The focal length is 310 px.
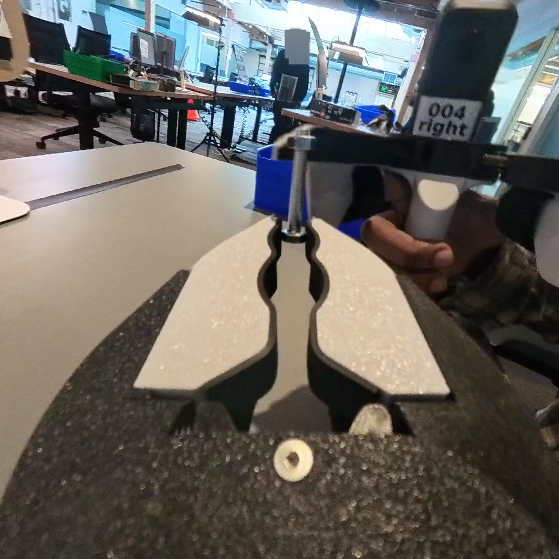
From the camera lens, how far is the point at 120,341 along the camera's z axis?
77 millimetres

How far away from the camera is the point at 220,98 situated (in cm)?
313.7

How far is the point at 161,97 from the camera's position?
2.37 meters

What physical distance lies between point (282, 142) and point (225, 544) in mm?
120

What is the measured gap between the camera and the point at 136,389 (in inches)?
2.66

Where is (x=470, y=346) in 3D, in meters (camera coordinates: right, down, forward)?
(0.046, 0.015, 0.074)

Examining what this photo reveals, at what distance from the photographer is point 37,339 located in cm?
25.0

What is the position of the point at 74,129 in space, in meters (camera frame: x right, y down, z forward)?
(-1.881, -1.423, 2.850)

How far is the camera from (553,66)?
3.43 m

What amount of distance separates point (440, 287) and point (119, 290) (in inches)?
11.03

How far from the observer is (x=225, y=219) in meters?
0.50

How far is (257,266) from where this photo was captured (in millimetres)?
98

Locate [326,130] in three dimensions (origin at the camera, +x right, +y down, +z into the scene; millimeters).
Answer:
(22, -68, 132)

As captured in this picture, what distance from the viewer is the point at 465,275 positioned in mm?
247

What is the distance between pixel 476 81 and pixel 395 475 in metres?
0.23

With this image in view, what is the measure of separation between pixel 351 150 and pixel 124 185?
1.639 ft

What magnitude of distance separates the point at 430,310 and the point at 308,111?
210.1 centimetres

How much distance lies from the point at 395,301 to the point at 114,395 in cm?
6.8
